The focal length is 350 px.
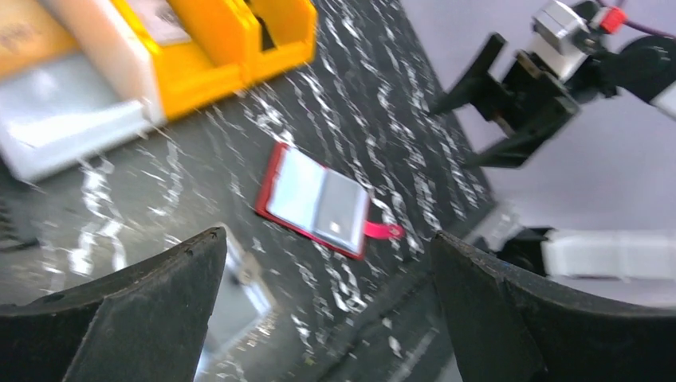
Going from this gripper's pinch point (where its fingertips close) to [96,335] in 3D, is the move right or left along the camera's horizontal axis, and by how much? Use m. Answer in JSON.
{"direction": "left", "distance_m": 0.045}

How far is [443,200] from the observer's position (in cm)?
64.1

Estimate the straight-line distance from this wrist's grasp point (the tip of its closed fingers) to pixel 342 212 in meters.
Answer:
0.298

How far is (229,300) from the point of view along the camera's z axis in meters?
0.321

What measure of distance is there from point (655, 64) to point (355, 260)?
397mm

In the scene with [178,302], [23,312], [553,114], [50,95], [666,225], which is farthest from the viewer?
[666,225]

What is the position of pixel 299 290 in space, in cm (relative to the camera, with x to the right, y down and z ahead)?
(-3.7, 11.0, 39.5)

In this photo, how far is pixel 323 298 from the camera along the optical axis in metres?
0.412

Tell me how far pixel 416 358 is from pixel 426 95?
508mm

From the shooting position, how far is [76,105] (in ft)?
1.008

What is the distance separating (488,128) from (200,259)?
77.2 centimetres

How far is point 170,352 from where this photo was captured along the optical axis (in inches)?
3.93

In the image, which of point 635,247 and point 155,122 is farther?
point 635,247

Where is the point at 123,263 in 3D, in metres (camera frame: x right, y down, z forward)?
(-0.180, 0.060, 0.295)

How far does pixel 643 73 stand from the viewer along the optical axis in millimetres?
369

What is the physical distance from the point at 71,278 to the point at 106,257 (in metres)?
0.028

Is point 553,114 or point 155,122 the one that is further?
point 553,114

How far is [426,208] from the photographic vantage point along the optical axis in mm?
602

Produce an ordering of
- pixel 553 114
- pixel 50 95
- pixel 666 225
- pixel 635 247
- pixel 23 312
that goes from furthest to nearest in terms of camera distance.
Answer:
pixel 666 225 → pixel 635 247 → pixel 553 114 → pixel 50 95 → pixel 23 312

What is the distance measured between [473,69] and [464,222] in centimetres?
32.7

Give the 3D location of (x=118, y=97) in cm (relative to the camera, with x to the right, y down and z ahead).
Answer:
(-20.5, -9.3, 32.8)

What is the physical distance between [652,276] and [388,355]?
340 millimetres

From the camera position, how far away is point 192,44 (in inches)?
15.70

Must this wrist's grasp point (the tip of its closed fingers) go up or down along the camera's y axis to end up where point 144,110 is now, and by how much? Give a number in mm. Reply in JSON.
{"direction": "up", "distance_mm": 93}

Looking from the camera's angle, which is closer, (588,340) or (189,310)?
(588,340)

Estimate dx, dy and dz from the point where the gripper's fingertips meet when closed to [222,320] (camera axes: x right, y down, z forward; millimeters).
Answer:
(-97, 98, 165)

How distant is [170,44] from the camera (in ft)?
1.256
